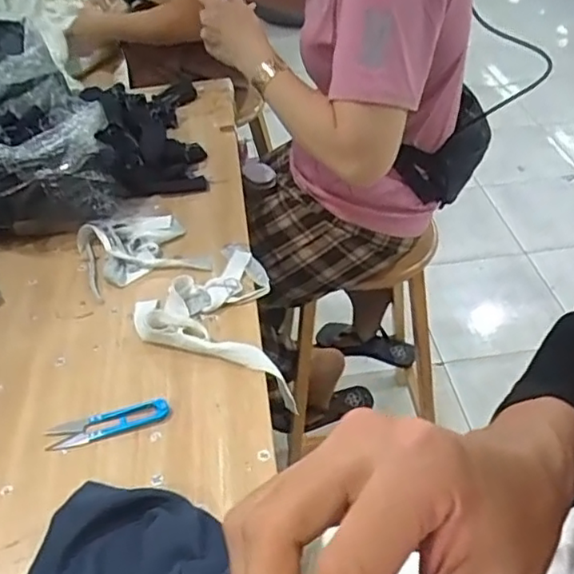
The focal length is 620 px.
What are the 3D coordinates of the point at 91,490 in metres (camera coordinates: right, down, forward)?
(-0.173, 0.180, 0.543)

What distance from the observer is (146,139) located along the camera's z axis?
3.194 ft

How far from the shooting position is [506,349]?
1.76 meters

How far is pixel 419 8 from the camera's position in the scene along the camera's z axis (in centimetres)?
67.7

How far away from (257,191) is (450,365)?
89.9 centimetres

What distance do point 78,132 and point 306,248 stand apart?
361 mm

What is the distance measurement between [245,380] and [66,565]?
0.24 metres

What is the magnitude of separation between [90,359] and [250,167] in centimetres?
53.4

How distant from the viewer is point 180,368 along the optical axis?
66.6 centimetres

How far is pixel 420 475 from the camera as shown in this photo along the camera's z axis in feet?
0.67

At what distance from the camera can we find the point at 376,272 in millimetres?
974

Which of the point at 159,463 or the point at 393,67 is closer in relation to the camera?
the point at 159,463

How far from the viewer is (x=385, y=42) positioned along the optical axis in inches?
26.10

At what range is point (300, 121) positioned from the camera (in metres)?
0.71

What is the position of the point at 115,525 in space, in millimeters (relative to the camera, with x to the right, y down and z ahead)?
(-144, 201, 518)

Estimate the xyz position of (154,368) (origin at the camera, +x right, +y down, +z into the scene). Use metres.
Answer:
(-0.142, 0.088, 0.662)

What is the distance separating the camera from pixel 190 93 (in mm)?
1181

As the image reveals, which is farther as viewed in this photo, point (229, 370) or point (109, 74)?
point (109, 74)

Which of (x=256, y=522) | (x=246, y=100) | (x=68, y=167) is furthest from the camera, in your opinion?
(x=246, y=100)

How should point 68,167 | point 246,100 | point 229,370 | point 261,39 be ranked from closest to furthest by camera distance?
point 229,370, point 68,167, point 261,39, point 246,100

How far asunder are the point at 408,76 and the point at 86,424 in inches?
20.40

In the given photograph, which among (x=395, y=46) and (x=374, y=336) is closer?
(x=395, y=46)

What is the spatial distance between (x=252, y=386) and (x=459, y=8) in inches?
20.29
